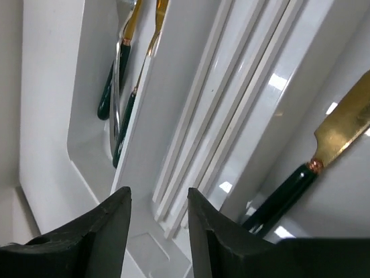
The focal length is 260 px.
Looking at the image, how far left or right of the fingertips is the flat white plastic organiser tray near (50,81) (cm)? left by 18.3
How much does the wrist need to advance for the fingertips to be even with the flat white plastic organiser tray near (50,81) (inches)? 10.9
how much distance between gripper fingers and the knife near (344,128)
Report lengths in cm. 9.5
